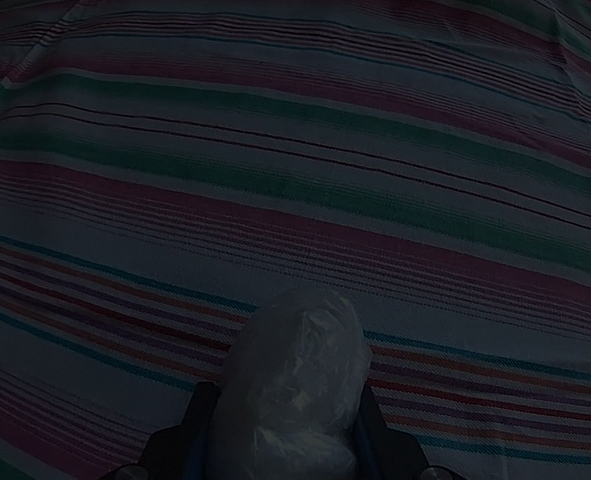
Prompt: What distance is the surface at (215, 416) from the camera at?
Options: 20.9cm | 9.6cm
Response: 9.6cm

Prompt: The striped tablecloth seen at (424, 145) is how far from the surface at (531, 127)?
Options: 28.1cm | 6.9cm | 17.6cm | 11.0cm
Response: 6.9cm

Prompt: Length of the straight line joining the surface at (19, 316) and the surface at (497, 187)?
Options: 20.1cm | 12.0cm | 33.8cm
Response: 20.1cm

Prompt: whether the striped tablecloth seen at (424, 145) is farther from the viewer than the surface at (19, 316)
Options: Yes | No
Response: Yes

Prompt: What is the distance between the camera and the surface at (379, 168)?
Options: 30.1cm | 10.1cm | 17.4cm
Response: 17.4cm

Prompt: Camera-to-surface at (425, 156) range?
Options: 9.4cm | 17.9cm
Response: 17.9cm

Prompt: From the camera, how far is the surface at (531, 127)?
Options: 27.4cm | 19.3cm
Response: 19.3cm

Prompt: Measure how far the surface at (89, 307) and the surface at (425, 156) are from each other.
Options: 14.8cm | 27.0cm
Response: 14.8cm

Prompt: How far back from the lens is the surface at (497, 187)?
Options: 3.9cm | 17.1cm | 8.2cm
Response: 17.1cm

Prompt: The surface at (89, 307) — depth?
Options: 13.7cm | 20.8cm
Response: 13.7cm

